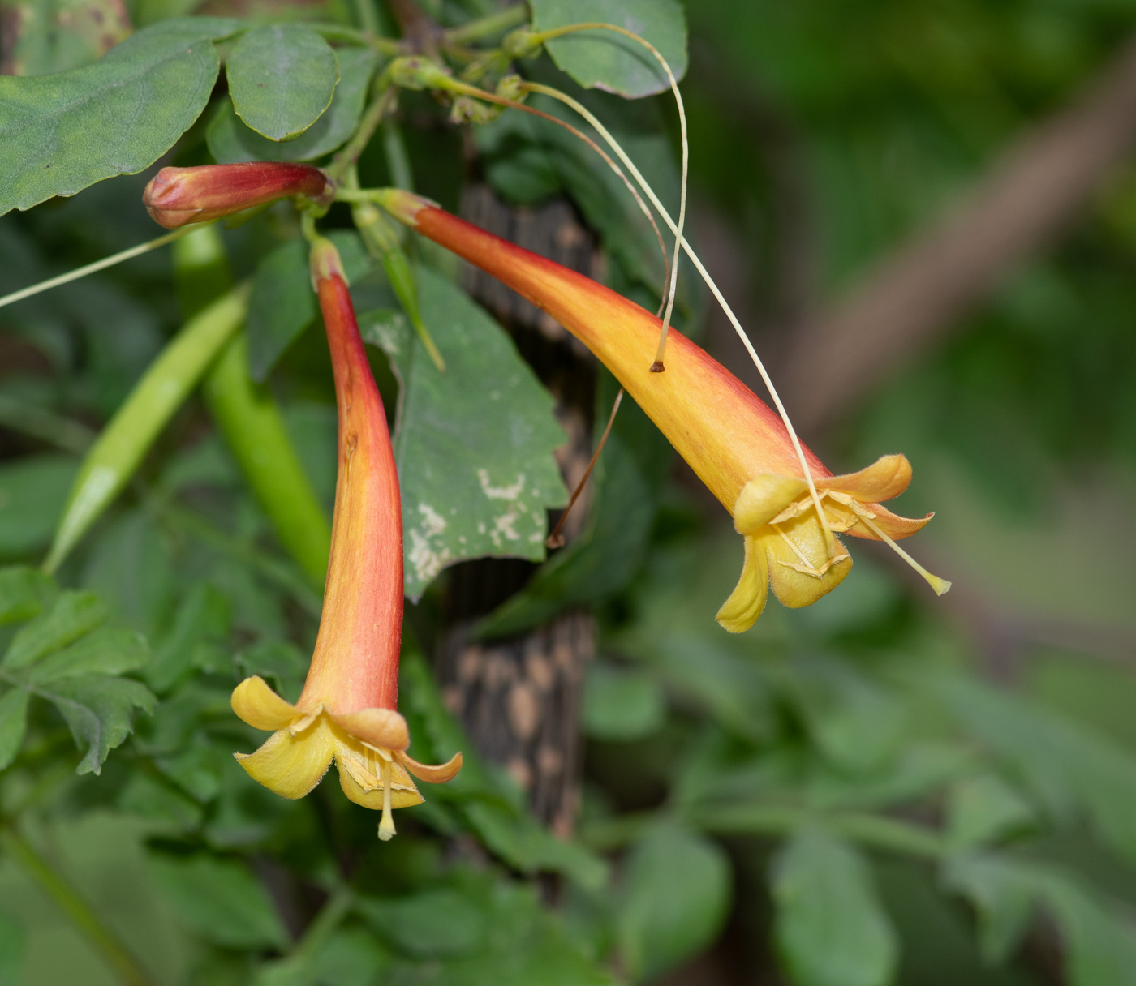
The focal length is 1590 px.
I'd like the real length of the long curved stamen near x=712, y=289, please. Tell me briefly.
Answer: Around 5.4 cm long.
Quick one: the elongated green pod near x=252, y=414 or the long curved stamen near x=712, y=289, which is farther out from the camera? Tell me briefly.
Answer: Probably the elongated green pod.
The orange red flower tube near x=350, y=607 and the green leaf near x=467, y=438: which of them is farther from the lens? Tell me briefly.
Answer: The green leaf is more distant.
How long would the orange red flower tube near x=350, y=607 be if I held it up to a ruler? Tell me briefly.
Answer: It's about 5.3 cm long.
